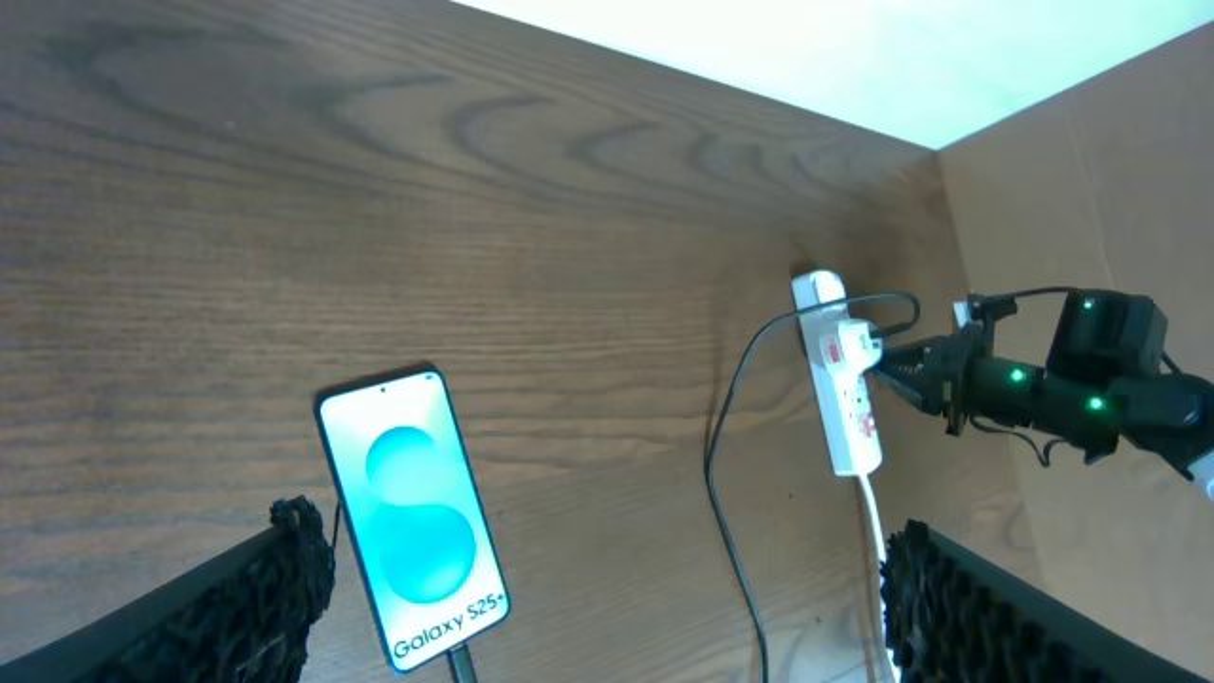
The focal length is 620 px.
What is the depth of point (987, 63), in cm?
70.0
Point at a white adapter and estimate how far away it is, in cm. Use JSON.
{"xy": [837, 334], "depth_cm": 57.8}
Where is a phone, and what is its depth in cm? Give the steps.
Pixel: (386, 416)
Edge pixels: (373, 379), (453, 646)
Size in the image = sqrt((453 - 373)**2 + (646 - 379)**2) = 279 px
Actual size ~ 15.8 cm
Depth = focal length * actual size / size in the image = 620 * 15.8 / 279 = 35.1 cm
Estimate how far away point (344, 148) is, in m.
0.378
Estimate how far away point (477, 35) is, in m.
0.457
